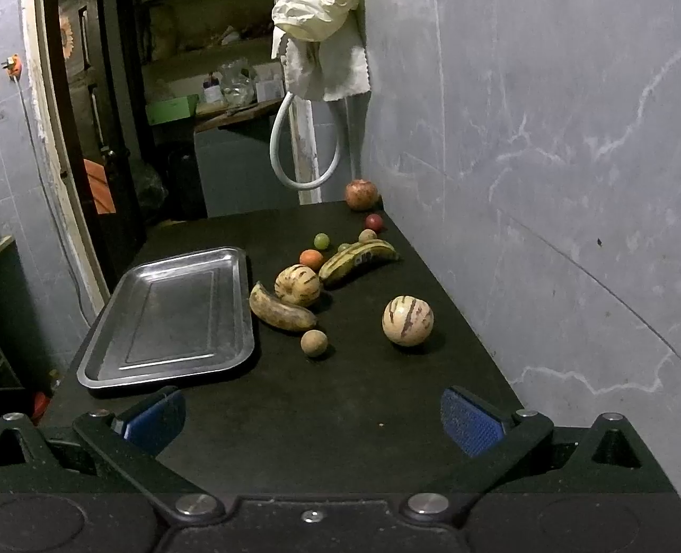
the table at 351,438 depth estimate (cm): 30
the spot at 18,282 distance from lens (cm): 98
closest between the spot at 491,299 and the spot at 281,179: spot at 491,299
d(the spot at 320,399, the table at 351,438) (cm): 5
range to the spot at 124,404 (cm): 33
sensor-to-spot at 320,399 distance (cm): 34
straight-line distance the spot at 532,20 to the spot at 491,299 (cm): 26
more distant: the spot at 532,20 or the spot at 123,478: spot at 532,20
